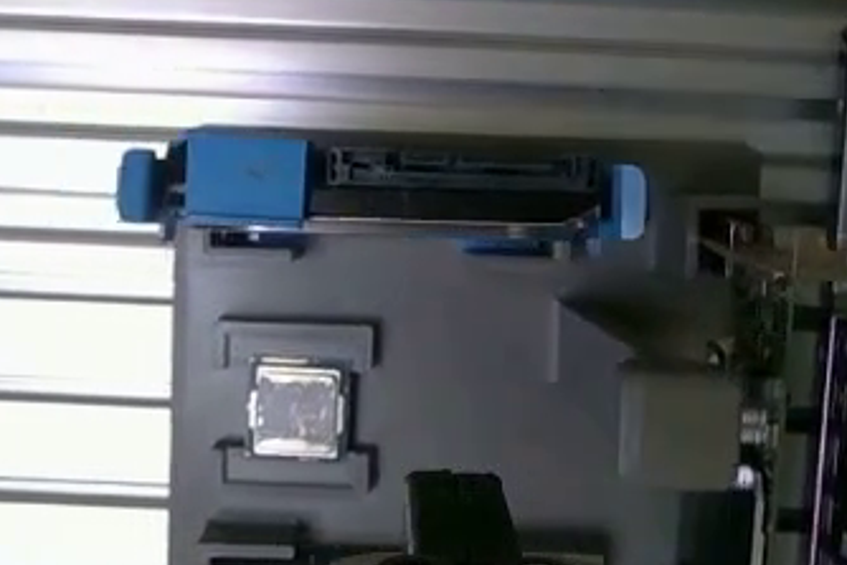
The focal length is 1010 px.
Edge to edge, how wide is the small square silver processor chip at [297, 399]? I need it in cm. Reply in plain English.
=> A grasp on the small square silver processor chip at [297, 399] requires a jaw opening of about 3.5 centimetres.
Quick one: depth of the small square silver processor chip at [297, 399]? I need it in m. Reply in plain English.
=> The z-distance from the camera to the small square silver processor chip at [297, 399] is 0.360 metres.
